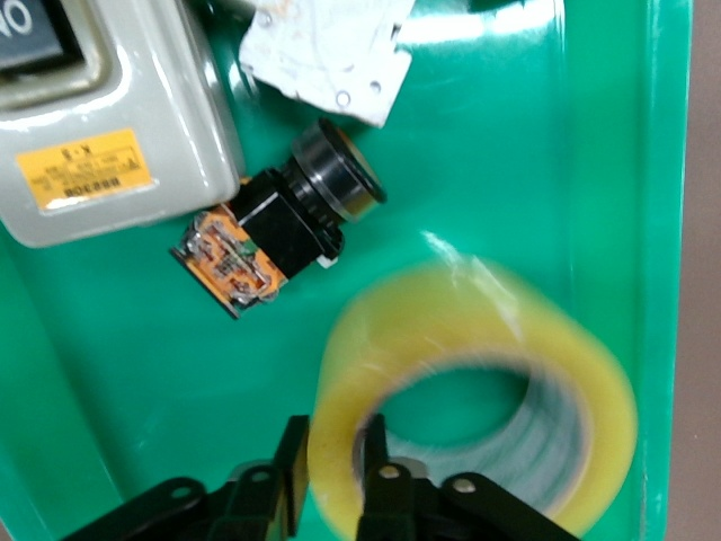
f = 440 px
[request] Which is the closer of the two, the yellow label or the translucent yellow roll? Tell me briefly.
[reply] The yellow label, it seems.
